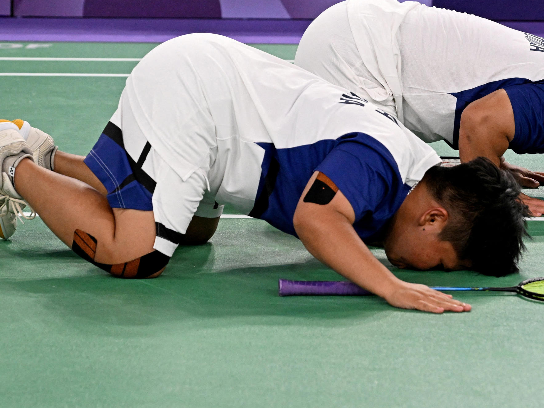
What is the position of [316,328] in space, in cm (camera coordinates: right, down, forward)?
(14, 39, 592)

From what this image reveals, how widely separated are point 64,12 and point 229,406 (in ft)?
51.8

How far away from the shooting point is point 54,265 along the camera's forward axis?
7177 mm

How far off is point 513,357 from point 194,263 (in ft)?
6.82

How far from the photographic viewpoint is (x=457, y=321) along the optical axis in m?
6.03

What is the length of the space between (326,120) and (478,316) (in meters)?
0.90

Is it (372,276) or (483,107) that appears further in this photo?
(483,107)

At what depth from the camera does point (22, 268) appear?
279 inches

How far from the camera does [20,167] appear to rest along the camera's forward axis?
725 cm

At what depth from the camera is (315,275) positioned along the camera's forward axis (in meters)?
7.03

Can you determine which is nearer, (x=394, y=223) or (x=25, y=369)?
(x=25, y=369)

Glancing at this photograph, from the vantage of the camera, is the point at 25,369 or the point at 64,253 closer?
the point at 25,369

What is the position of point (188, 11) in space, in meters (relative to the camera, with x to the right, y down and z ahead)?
(-0.90, -2.08, 20.60)

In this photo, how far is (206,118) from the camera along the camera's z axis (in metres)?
6.84

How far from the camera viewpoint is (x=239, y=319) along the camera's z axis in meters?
6.08

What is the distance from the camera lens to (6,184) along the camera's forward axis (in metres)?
7.27

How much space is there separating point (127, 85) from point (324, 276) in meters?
1.04

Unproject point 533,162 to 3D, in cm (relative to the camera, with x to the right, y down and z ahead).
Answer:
(146, -23, 1060)

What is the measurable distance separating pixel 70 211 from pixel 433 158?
4.37 ft

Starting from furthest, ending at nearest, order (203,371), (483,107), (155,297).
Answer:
(483,107) > (155,297) > (203,371)

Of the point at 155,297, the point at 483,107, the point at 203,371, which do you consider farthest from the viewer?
the point at 483,107

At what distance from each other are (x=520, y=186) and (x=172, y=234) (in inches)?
127

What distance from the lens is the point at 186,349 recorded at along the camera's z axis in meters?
5.60
